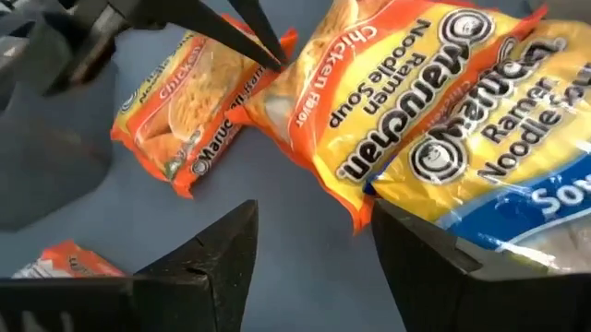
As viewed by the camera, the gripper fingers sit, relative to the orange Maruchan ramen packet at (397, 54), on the left.
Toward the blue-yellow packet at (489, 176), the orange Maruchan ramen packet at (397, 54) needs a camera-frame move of 0.024 m to the right, 0.058 m down and 0.032 m back.
